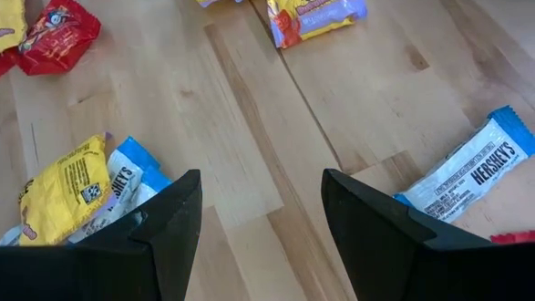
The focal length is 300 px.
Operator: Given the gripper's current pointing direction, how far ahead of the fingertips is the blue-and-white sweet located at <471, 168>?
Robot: 5.5 cm
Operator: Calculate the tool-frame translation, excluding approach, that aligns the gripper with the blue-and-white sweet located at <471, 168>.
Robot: 12.1 cm right, 2.1 cm down
